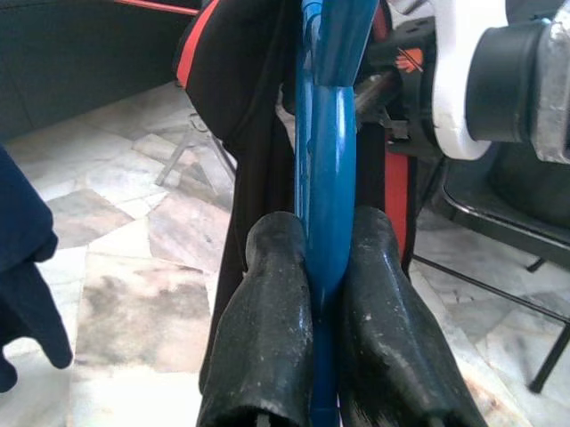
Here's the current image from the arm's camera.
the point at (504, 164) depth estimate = 734 millimetres
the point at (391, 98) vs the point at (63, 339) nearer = The point at (391, 98)
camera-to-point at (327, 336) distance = 70 millimetres
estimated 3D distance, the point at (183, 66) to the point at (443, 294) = 1025 millimetres
